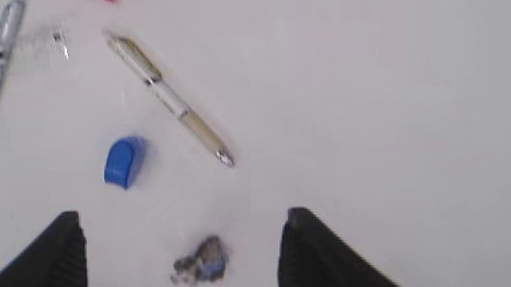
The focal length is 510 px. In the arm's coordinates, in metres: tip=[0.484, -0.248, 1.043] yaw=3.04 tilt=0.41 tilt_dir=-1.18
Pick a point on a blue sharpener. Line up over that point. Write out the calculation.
Blue sharpener: at (126, 152)
Going straight down, the gripper lands at: (245, 127)
Offset right in the image ≈ -0.082 m
Offset up in the image ≈ -0.015 m
Image right, in the arm's axes = (cos(yaw), sin(yaw)) = (cos(3.04), sin(3.04)) = (-0.995, 0.101)
Image up, in the arm's axes = (-sin(yaw), cos(yaw)) = (-0.101, -0.995)
Move = offset right * image right + offset up * image up = -0.082 * (-0.995, 0.101) + (-0.015) * (-0.101, -0.995) = (0.083, 0.007) m
Goal = tip + move = (0.484, -0.248) + (0.083, 0.007) = (0.567, -0.241) m
Distance to move = sqrt(0.083^2 + 0.007^2) = 0.083 m
Lined up already (within 0.02 m)? 0.083 >= 0.02, so no
